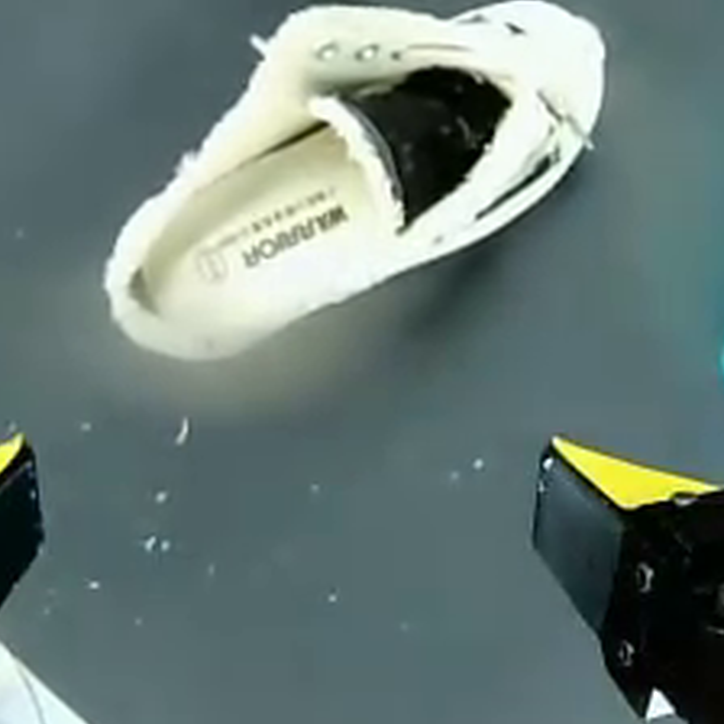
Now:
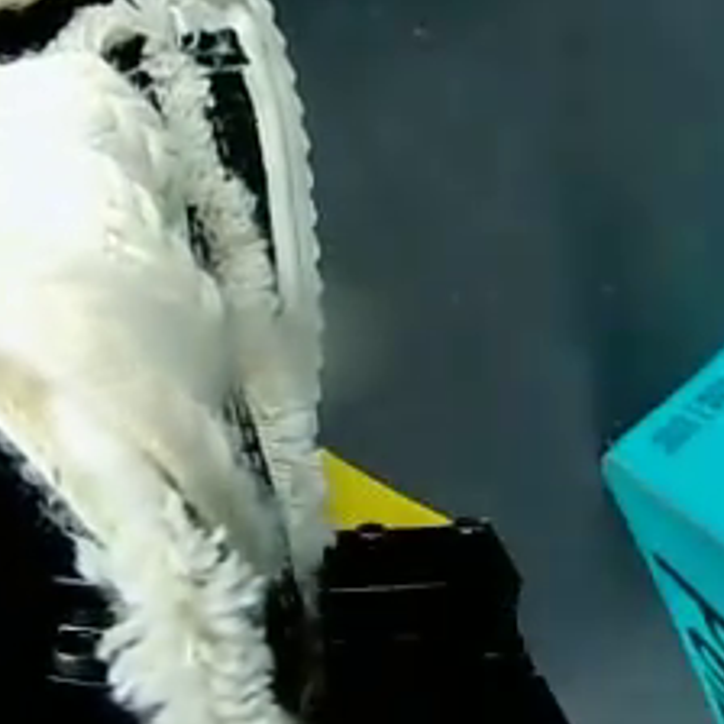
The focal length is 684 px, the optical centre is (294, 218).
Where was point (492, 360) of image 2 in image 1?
[635, 290]
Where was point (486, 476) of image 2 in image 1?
[648, 386]
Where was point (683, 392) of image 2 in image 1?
out of view
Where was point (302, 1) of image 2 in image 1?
hidden
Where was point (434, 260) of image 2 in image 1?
[582, 217]
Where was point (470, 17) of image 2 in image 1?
hidden
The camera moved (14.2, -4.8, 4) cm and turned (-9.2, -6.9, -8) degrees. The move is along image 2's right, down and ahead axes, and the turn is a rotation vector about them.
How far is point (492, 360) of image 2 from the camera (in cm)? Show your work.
Match in image 1: (635, 290)
Lens distortion: too large to triangulate
Depth by eye ≈ 29.0 cm
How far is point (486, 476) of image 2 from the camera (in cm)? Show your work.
Match in image 1: (648, 386)
Lens distortion: too large to triangulate
Depth by eye ≈ 29.1 cm
